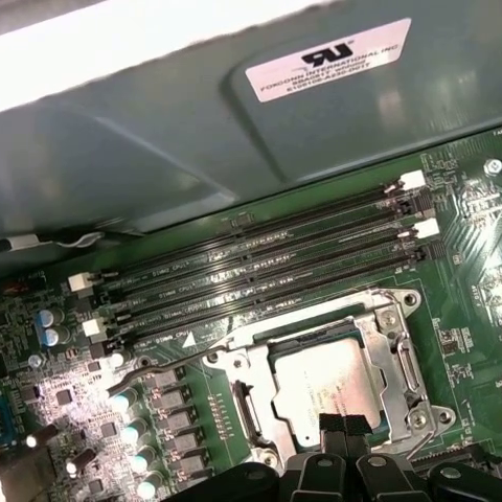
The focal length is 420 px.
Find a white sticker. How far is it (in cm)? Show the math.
Position in the image: (346, 56)
Edges: (252, 86), (404, 38)
Apparent size = √((404 − 252)² + (86 − 38)²) = 159 px
Actual size ≈ 3.0 cm
Depth = focal length × actual size ÷ apparent size = 420 × 3.0 ÷ 159 = 7.9 cm
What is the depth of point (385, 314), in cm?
18.1
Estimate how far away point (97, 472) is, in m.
0.20
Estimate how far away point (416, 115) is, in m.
0.13
